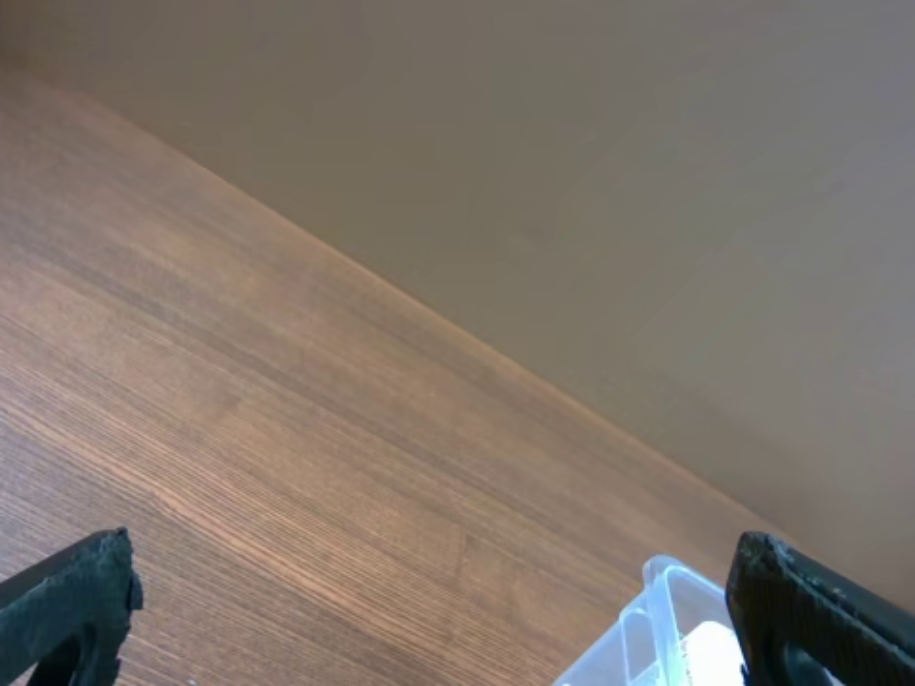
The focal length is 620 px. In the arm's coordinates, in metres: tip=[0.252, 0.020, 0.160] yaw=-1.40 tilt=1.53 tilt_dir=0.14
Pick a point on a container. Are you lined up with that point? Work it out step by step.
Container: pixel (670, 646)
Going straight down, the gripper lands: below the picture
Offset right in the picture ≈ 0.158 m
Offset up in the picture ≈ 0.088 m
Picture right, in the arm's axes = (cos(yaw), sin(yaw)) = (cos(-1.40), sin(-1.40)) = (0.170, -0.985)
Picture up, in the arm's axes = (-sin(yaw), cos(yaw)) = (0.985, 0.170)
Move = offset right × picture right + offset up × picture up = 0.158 × (0.170, -0.985) + 0.088 × (0.985, 0.170) = (0.114, -0.141) m
Goal = tip + move = (0.252, 0.020) + (0.114, -0.141) = (0.366, -0.121) m
Distance to move = √(0.114² + (-0.141)²) = 0.181 m
Lined up (within 0.02 m)? 0.181 ≥ 0.02, so no
